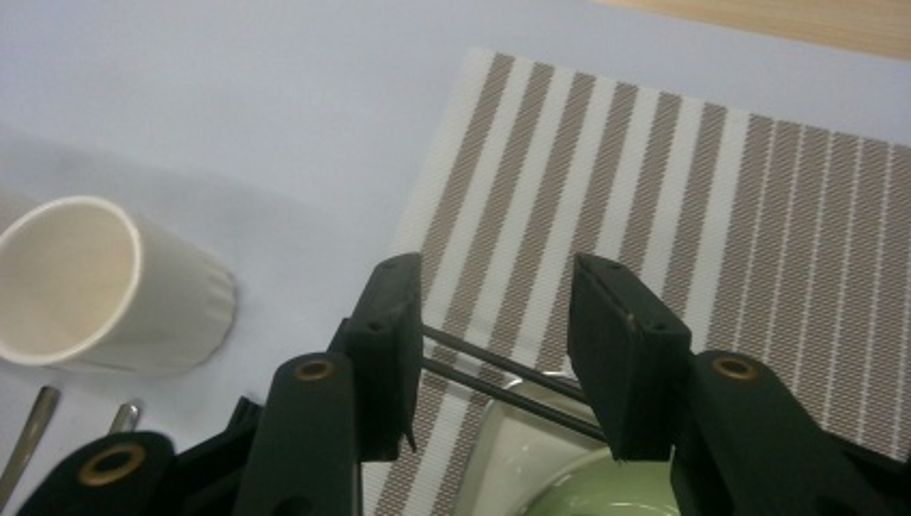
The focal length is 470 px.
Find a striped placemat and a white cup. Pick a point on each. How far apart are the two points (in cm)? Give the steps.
Striped placemat: at (744, 205), depth ≈ 22.1 cm
White cup: at (84, 295), depth ≈ 20.4 cm
Offset in the image plane ≈ 30.3 cm
Depth offset = 22.1 - 20.4 = 1.7 cm
Distance = sqrt(offset in the image plane^2 + depth offset^2) = sqrt(30.3^2 + 1.7^2) = 30.3 cm
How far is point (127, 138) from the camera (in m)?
0.265
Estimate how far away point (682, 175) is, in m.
0.228
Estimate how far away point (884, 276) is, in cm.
20.5
